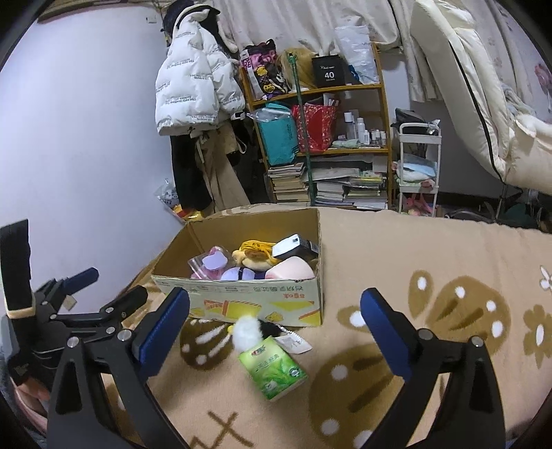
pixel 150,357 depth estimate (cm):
6.2
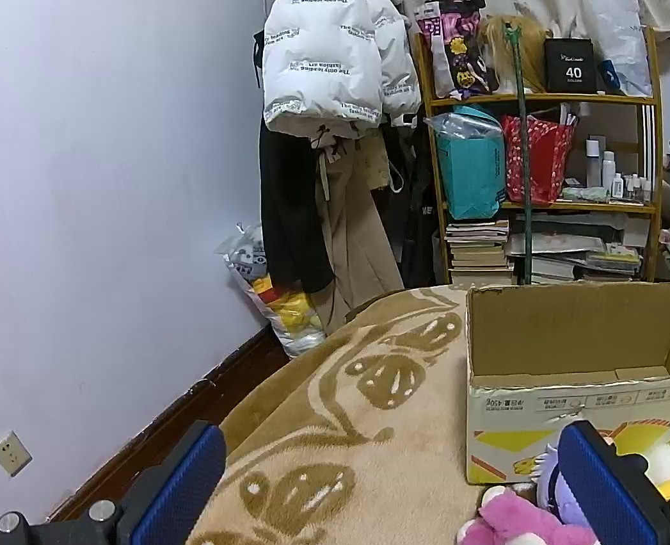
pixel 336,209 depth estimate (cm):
115.6
